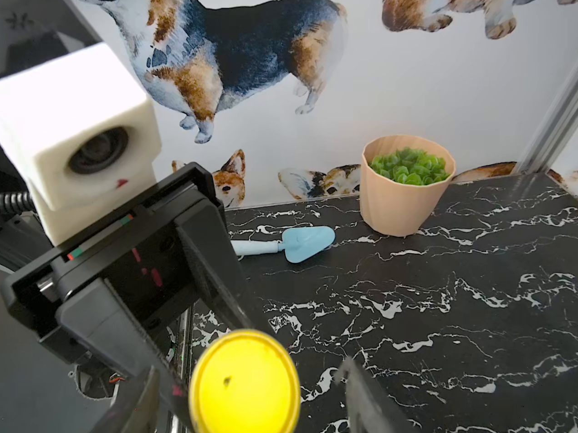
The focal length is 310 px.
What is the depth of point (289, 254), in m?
0.517
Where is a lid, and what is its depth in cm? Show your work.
Pixel: (244, 396)
Edges: (188, 398), (300, 398)
Apparent size = 300 − 188 = 112 px
True size ≈ 3.1 cm
Depth = focal length × true size / apparent size = 310 × 3.1 / 112 = 8.6 cm
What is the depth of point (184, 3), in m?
0.438
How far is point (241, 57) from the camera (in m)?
0.486
